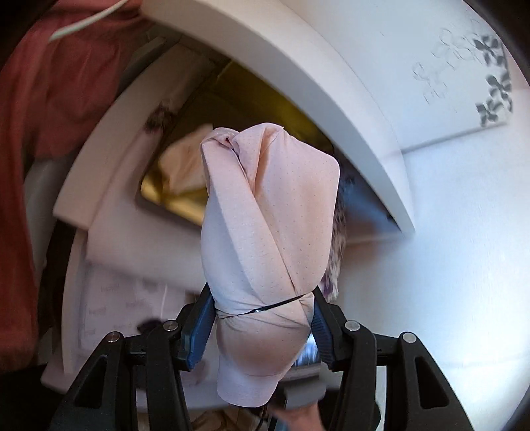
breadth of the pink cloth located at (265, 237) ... 62 millimeters
